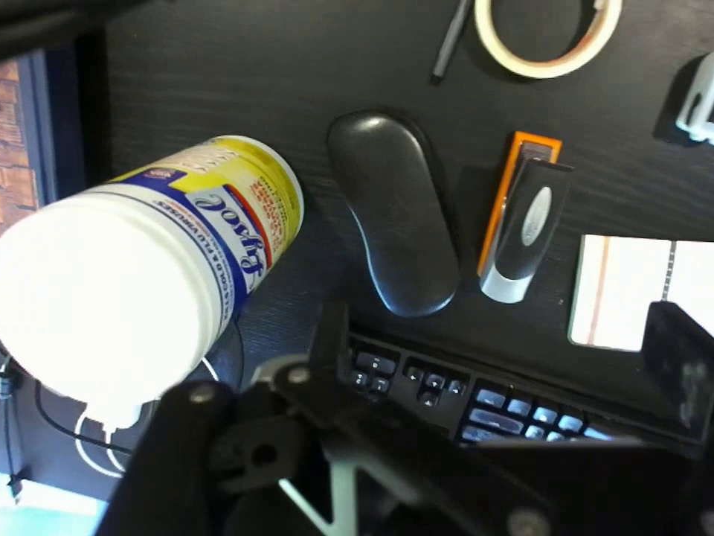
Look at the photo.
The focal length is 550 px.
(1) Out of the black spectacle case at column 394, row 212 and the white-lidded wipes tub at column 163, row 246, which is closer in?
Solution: The white-lidded wipes tub
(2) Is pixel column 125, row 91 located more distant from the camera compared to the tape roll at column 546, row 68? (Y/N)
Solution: Y
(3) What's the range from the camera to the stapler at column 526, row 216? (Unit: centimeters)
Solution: 35.0cm
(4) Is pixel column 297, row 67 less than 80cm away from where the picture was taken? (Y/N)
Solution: Y
